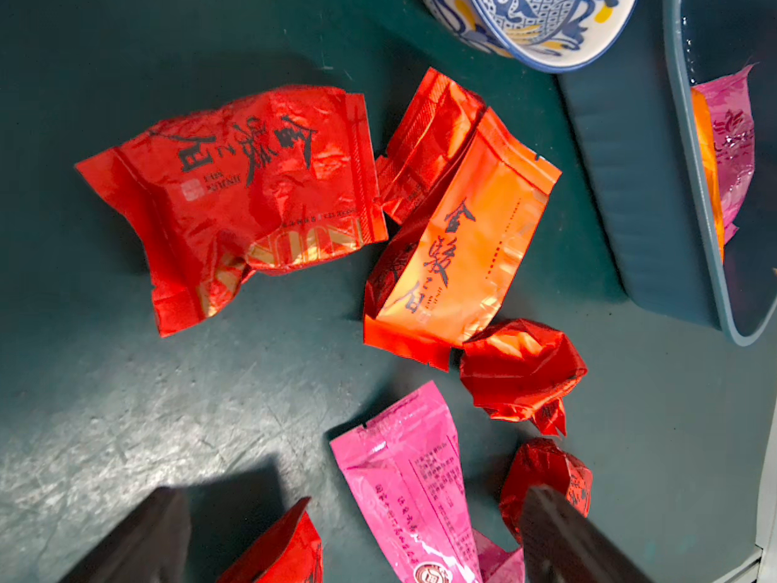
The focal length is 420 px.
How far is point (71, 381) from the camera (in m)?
0.133
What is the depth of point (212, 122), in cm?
12.4
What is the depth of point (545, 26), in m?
0.182
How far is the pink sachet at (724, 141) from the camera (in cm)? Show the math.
Physical span ≈ 11.1 cm
Edge pixels: (723, 77), (726, 242)
Apparent span = √((726 - 723)² + (242 - 77)²) = 165 px
Depth = focal length × physical span / apparent span = 420 × 11.1 / 165 = 28.3 cm
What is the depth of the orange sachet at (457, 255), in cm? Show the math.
Physical span ≈ 9.9 cm
Edge pixels: (389, 351), (533, 151)
Apparent span = √((533 - 389)² + (351 - 151)²) = 246 px
Depth = focal length × physical span / apparent span = 420 × 9.9 / 246 = 16.9 cm
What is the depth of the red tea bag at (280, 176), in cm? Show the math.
Physical span ≈ 8.3 cm
Edge pixels: (140, 239), (369, 137)
Apparent span = √((369 - 140)² + (239 - 137)²) = 251 px
Depth = focal length × physical span / apparent span = 420 × 8.3 / 251 = 13.9 cm
